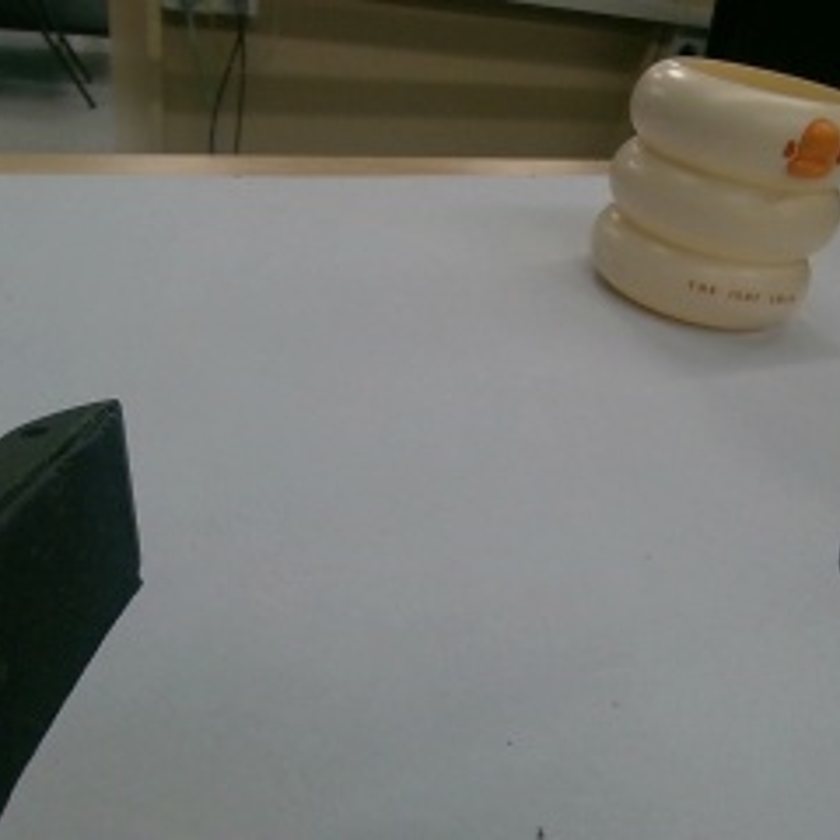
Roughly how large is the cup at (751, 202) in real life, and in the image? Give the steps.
True size ≈ 9.8 cm
Edges: (615, 162), (836, 228)
Size in the image = √((836 − 615)² + (228 − 162)²) = 231 px
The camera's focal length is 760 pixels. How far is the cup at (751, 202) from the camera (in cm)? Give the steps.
Distance from the camera = focal length × true size / size in the image = 760 × 9.8 / 231 = 32.2 cm
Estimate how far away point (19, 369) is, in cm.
24.7
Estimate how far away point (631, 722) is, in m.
0.170
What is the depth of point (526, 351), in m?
0.307
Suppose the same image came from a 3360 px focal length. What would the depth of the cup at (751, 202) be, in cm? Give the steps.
Distance from the camera = focal length × true size / size in the image = 3360 × 9.8 / 231 = 142.5 cm
